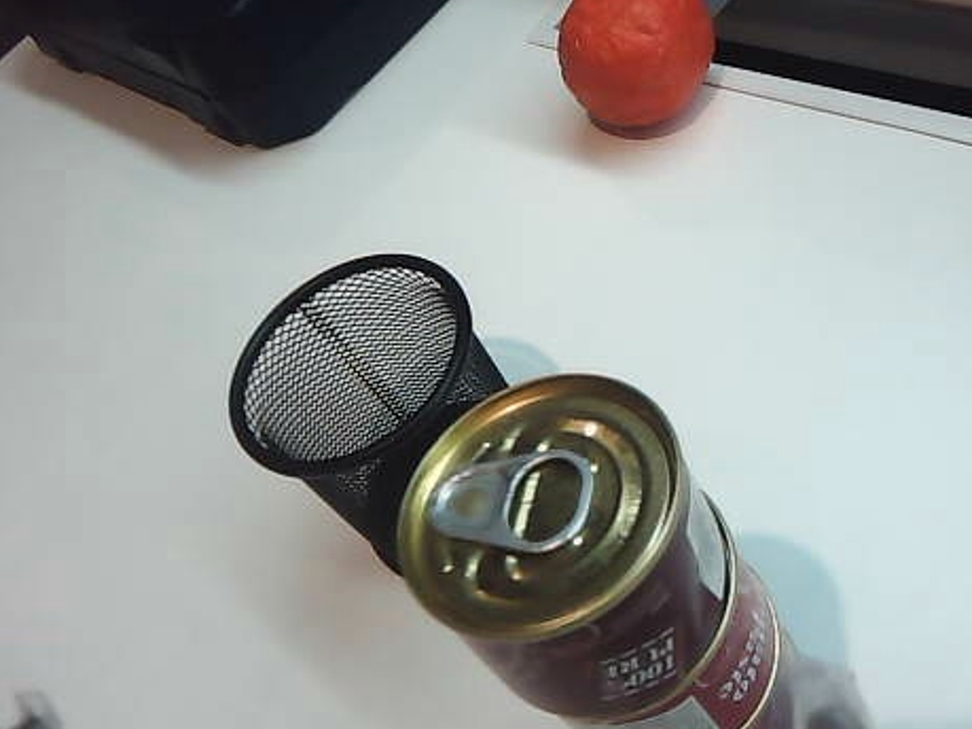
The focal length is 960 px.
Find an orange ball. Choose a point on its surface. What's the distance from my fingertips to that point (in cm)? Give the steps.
Where the fingertips would meet: at (428, 728), depth ≈ 9.6 cm
Orange ball: at (636, 32), depth ≈ 43.5 cm
Ahead = object depth − fingertip depth = 43.5 − 9.6 = 33.9 cm
Right of the fingertips ≈ 6.2 cm
Down from the fingertips ≈ -18.1 cm
Total distance = √(ahead² + right² + down²) = √(33.9² + 6.2² + (-18.1)²) = 38.9 cm
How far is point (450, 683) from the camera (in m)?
0.350
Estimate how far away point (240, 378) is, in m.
0.339
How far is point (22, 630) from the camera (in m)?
0.440
